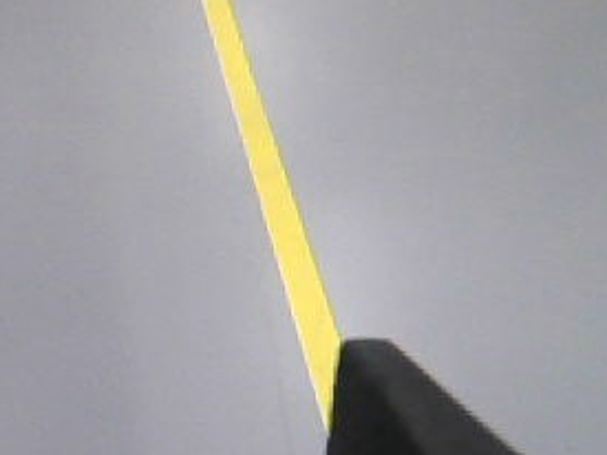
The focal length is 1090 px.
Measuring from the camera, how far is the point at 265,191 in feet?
5.684

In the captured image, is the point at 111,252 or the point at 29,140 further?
the point at 29,140

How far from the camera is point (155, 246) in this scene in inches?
62.98

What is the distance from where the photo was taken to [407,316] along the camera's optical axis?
1.567 m

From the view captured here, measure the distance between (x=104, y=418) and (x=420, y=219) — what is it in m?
0.624

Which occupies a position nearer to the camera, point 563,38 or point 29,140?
point 29,140

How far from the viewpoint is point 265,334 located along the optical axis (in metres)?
1.499

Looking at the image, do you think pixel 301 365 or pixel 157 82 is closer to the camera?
pixel 301 365

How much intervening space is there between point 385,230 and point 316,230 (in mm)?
105

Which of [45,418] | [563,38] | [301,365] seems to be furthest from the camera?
[563,38]

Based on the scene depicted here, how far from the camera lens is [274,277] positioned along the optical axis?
1587mm

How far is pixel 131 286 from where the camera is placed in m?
1.527

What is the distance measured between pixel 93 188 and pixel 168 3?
2.021 feet

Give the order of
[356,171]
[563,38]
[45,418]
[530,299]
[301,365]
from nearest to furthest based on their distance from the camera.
1. [45,418]
2. [301,365]
3. [530,299]
4. [356,171]
5. [563,38]

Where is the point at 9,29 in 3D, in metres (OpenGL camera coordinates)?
(-0.551, 0.373, -1.996)

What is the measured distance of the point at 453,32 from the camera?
2.194 meters

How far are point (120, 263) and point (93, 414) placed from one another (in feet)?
0.903

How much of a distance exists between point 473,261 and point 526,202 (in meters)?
0.188

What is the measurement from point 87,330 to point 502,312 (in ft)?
1.898

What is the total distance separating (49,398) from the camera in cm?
135.6

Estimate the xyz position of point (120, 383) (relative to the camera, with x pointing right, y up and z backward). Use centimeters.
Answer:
(-23.2, -20.0, -139.3)

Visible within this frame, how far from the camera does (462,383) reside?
4.879 feet

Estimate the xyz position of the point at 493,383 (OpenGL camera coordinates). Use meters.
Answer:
(0.240, -0.199, -1.495)
